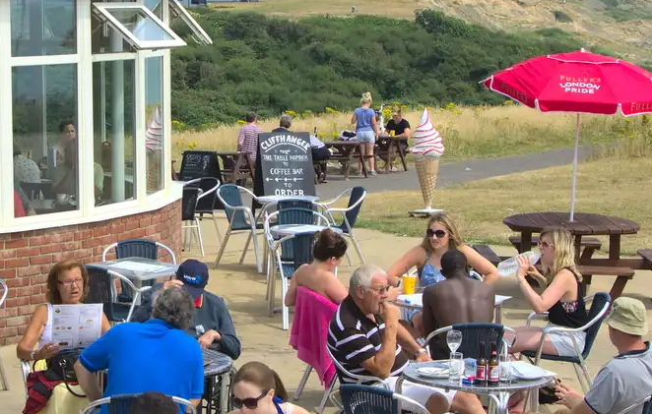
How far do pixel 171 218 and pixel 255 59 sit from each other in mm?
57915

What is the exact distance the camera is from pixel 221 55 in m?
68.9

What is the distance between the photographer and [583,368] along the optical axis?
10.2 meters

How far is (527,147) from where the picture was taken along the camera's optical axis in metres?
30.3

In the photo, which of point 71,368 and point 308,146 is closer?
point 71,368

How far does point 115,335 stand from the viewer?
731cm

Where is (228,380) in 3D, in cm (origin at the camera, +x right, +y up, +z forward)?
(-55, -97, 859)

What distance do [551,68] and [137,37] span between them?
400 centimetres

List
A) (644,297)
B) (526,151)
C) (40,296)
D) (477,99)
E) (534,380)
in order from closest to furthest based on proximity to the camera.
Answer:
(534,380) < (40,296) < (644,297) < (526,151) < (477,99)

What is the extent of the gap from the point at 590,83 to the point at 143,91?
3.94 meters

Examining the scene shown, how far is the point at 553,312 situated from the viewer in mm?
10462

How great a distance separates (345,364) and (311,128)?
2576 centimetres

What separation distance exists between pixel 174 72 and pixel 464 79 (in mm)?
17335

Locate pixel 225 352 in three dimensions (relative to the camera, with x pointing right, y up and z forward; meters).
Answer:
(-0.57, -0.82, 8.67)

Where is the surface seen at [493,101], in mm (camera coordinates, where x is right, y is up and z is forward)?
(6769, 4277, 62223)

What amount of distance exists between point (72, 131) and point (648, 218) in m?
9.04

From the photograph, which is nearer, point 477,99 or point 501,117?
point 501,117

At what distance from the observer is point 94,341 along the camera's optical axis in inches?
321

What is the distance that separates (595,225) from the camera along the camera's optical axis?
1361cm

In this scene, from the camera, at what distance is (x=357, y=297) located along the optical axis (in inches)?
328

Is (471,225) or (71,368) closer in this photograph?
(71,368)

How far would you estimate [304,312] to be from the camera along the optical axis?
893 centimetres

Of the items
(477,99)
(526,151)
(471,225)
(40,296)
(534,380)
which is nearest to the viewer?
(534,380)
